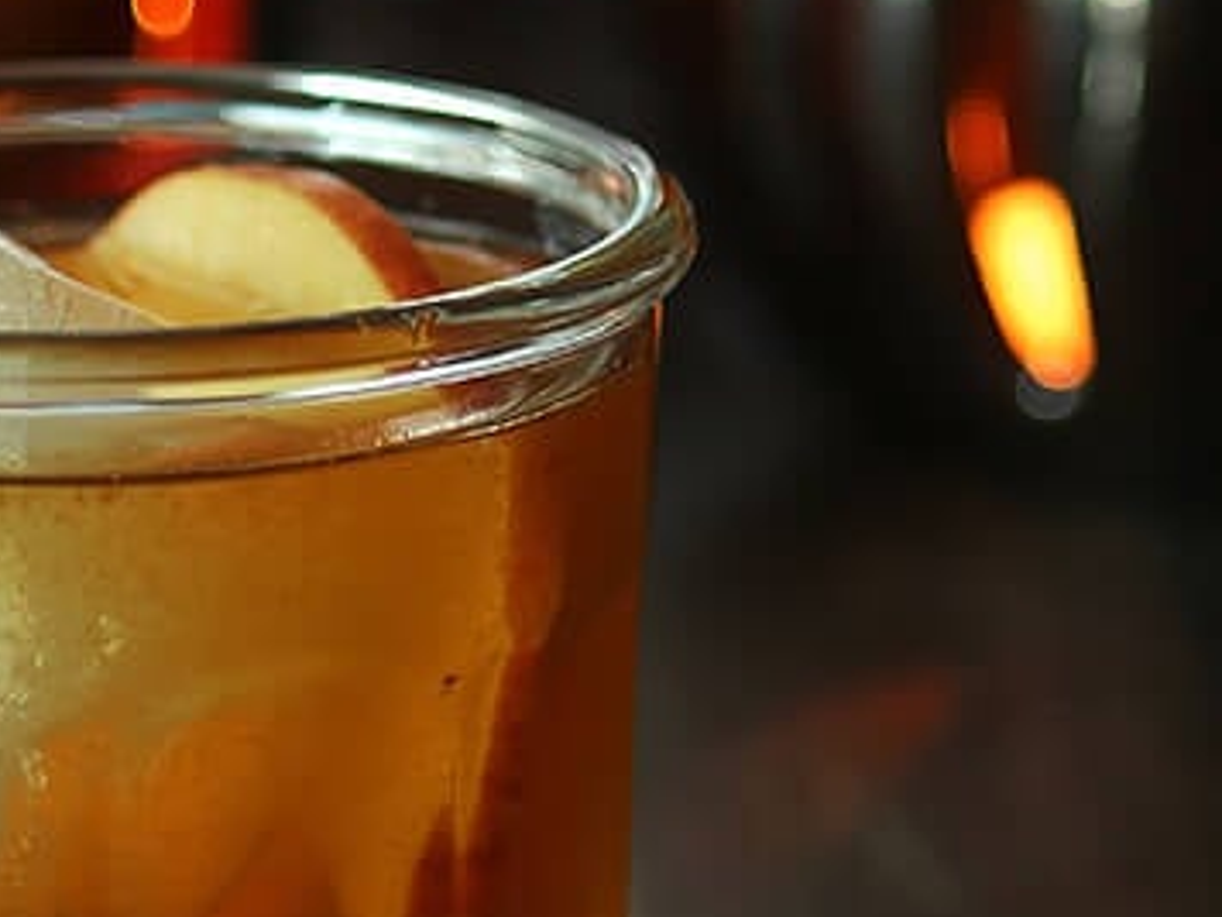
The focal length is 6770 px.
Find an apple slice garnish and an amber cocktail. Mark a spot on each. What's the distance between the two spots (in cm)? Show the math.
Apple slice garnish: at (255, 245), depth ≈ 48.7 cm
Amber cocktail: at (94, 757), depth ≈ 45.6 cm
Offset across the image ≈ 3.6 cm
Depth offset = 48.7 - 45.6 = 3.1 cm
Total distance = √(offset across the image² + depth offset²) = √(3.6² + 3.1²) = 4.8 cm
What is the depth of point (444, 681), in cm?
46.5
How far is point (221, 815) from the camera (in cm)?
45.8
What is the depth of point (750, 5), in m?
0.723
